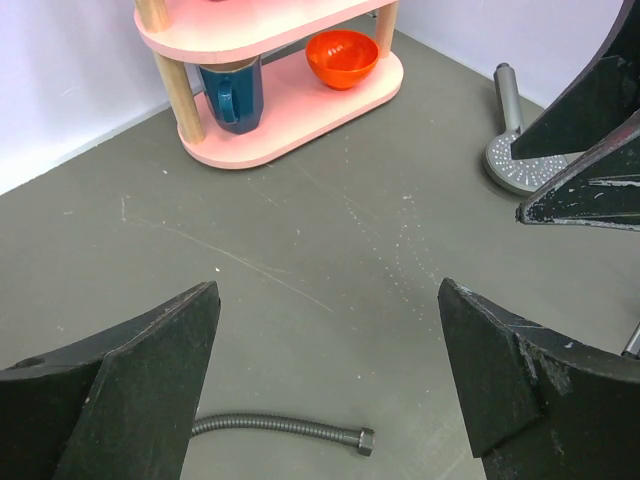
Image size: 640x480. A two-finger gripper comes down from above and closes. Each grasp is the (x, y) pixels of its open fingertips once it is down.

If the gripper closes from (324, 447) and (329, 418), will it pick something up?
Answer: Yes

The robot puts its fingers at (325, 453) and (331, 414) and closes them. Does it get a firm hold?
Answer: Yes

